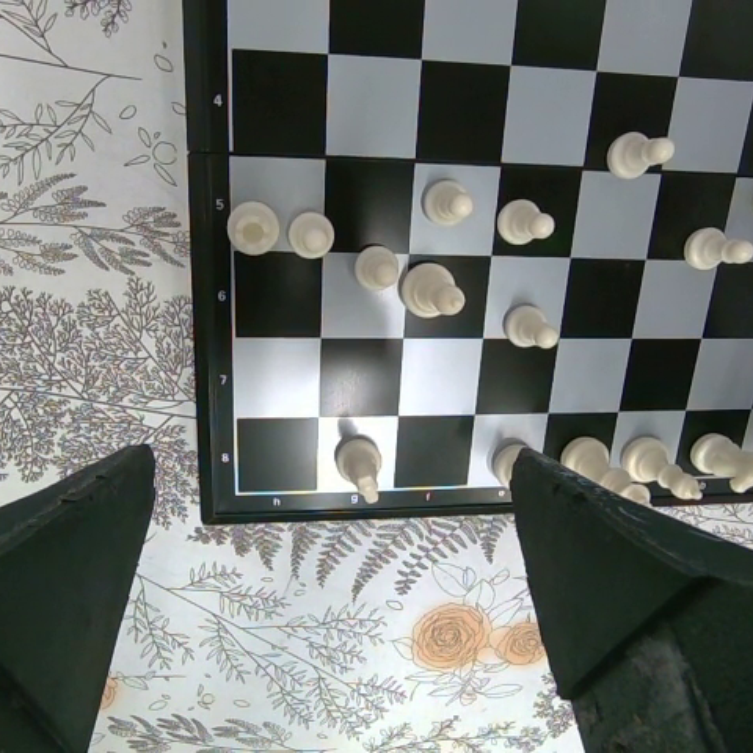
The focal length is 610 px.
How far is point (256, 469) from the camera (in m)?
0.243
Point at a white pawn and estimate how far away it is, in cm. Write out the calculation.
Position in the image: (632, 152)
Edge pixels: (607, 155), (673, 155)
Apparent size = 673 - 607 = 66 px
Real size ≈ 2.3 cm
Distance from the camera = focal length * real size / apparent size = 610 * 2.3 / 66 = 21.3 cm
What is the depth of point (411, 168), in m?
0.215
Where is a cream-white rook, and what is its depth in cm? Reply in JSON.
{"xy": [430, 291], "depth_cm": 21.0}
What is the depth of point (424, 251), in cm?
22.5
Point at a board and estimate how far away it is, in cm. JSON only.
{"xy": [331, 109], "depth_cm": 20.6}
